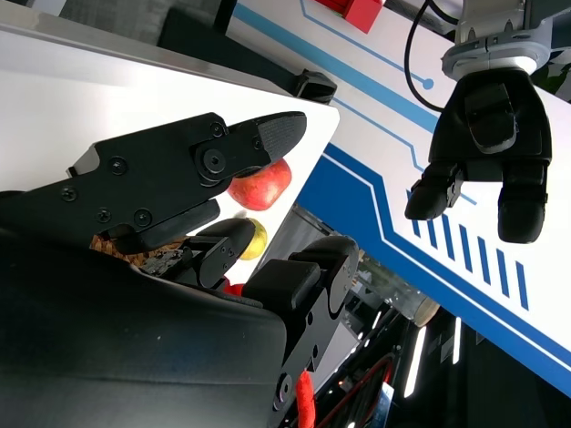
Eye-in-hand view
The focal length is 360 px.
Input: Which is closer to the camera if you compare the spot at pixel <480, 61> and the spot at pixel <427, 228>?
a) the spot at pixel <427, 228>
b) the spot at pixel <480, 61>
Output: b
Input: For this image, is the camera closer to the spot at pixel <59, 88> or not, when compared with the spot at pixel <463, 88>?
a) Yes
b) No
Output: a
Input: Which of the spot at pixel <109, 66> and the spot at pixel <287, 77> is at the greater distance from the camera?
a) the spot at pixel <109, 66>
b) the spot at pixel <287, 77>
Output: b
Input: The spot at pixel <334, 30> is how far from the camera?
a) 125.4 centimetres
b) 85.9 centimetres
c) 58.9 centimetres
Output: b
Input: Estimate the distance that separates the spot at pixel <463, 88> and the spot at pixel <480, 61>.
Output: 2.3 centimetres.
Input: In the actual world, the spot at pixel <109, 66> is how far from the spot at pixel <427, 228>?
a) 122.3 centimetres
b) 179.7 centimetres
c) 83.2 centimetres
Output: c
